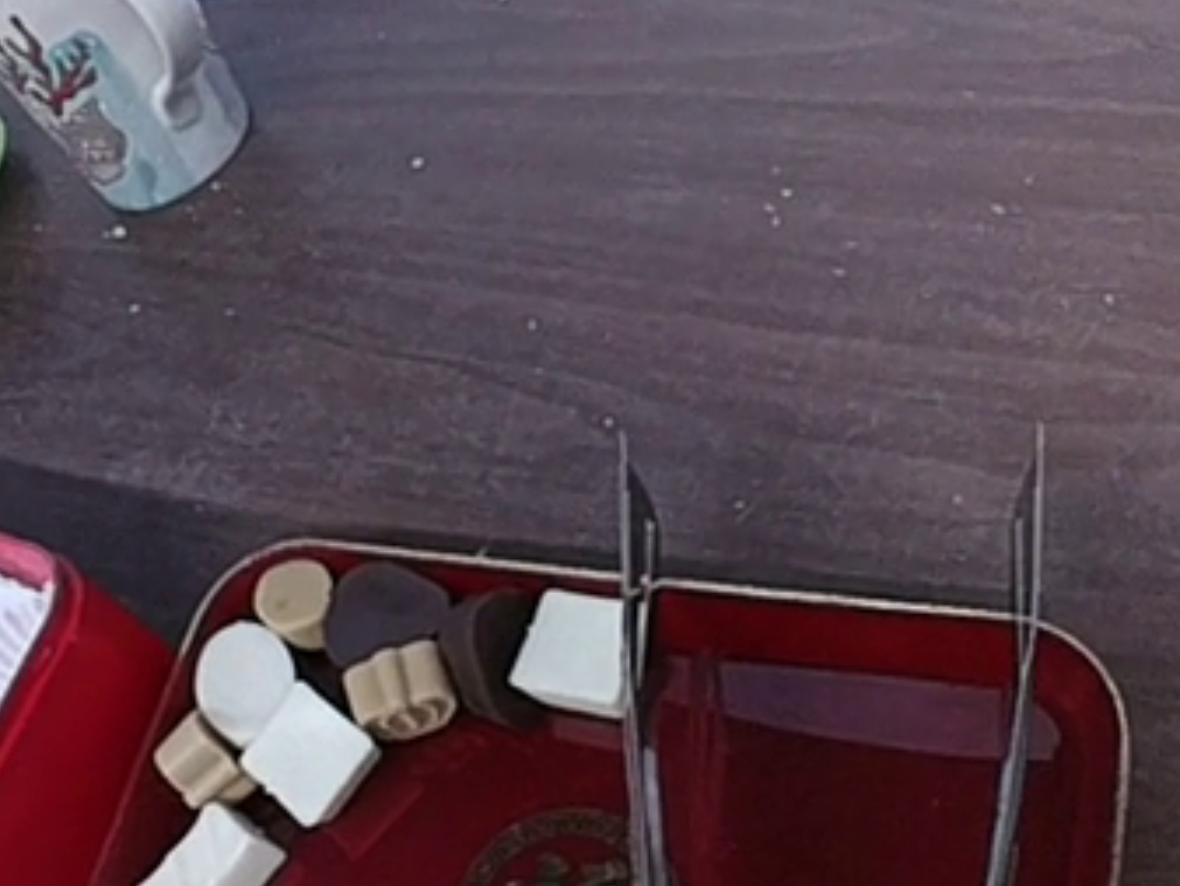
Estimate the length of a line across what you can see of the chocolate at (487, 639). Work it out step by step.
Actual size: about 3.0 cm
Endpoints: (485, 594), (492, 720)
Size in the image = sqrt((492 - 485)^2 + (720 - 594)^2) = 126 px
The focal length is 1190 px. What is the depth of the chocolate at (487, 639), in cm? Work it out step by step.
Distance from the camera = focal length * actual size / size in the image = 1190 * 3.0 / 126 = 28.3 cm
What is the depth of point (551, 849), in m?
0.27
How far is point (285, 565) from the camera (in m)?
0.32
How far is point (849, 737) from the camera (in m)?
0.27
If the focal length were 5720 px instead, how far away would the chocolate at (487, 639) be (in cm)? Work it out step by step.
Distance from the camera = focal length * actual size / size in the image = 5720 * 3.0 / 126 = 136.2 cm
